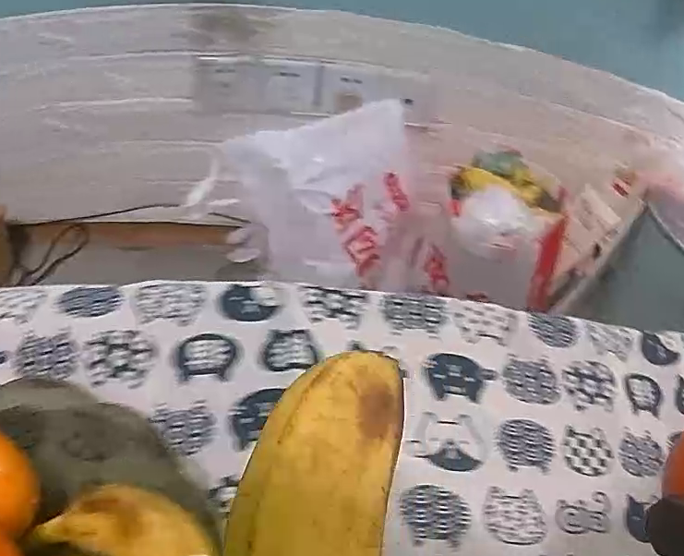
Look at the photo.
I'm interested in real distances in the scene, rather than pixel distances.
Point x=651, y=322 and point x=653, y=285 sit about 0.07 meters from each other.
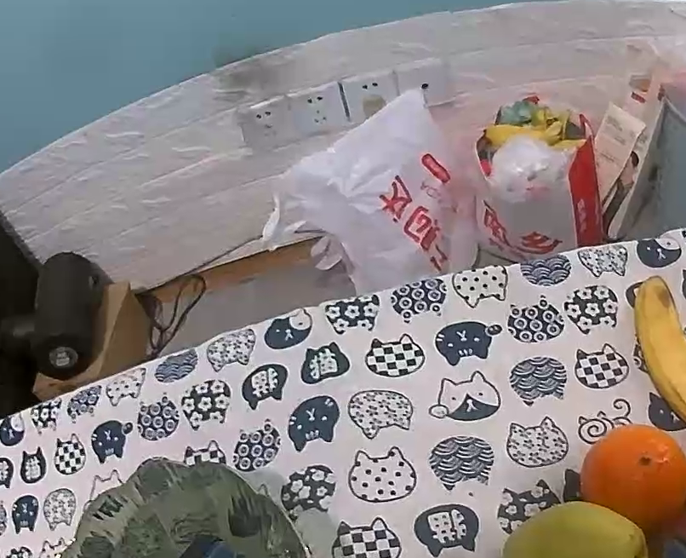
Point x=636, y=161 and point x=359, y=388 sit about 0.69 meters from each other.
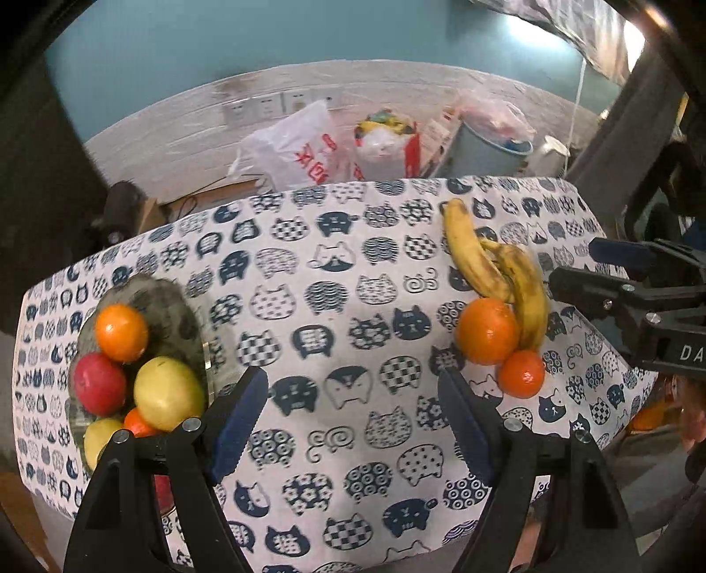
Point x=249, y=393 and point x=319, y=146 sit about 0.69 meters from each other.
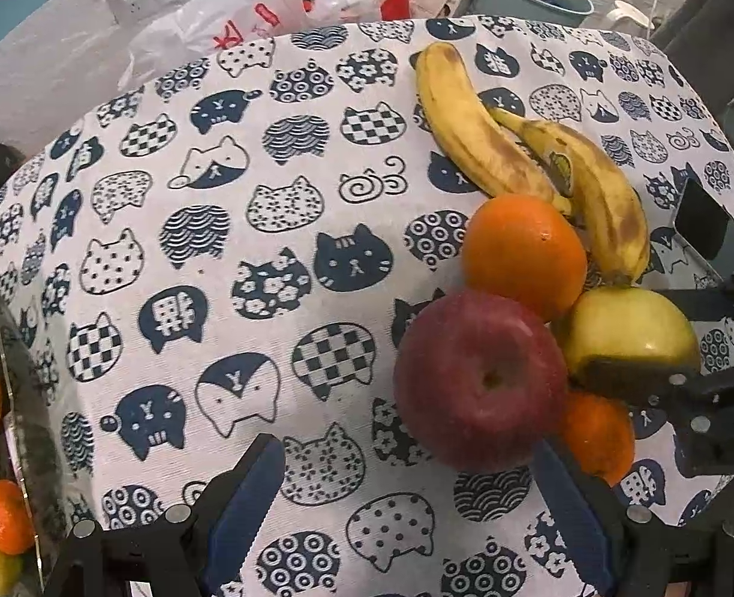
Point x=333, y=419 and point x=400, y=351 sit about 0.05 meters from each other.
